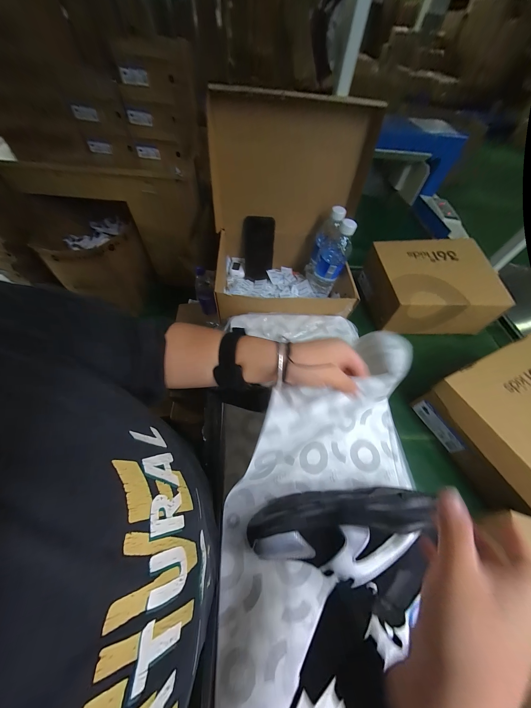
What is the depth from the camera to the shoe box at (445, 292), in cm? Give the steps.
Edges: (359, 289), (507, 289)
Physical size across the line of sight ≈ 39.8 cm
Size in pixels = 507 − 359 = 148 px
Focal length ≈ 220 px
Distance = focal length × physical size ÷ size in pixels = 220 × 39.8 ÷ 148 = 59.2 cm
